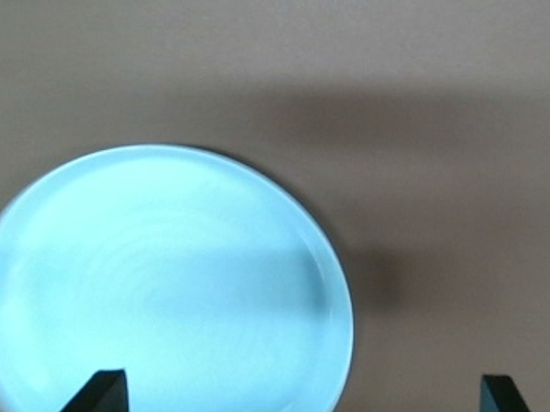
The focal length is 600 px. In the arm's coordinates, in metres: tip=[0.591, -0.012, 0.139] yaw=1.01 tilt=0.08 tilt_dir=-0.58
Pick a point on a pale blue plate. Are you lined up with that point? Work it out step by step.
Pale blue plate: at (161, 262)
Where the gripper would land: (325, 239)
Gap right in the image ≈ -0.082 m
Gap up in the image ≈ -0.012 m
Image right, in the arm's axes = (cos(yaw), sin(yaw)) = (cos(1.01), sin(1.01)) = (0.532, 0.847)
Image up, in the arm's axes = (-sin(yaw), cos(yaw)) = (-0.847, 0.532)
Move = gap right × image right + gap up × image up = -0.082 × (0.532, 0.847) + (-0.012) × (-0.847, 0.532) = (-0.033, -0.076) m
Goal = tip + move = (0.591, -0.012) + (-0.033, -0.076) = (0.558, -0.088) m
Distance to move = √((-0.033)² + (-0.076)²) = 0.083 m
Lined up (within 0.02 m)? 0.083 ≥ 0.02, so no
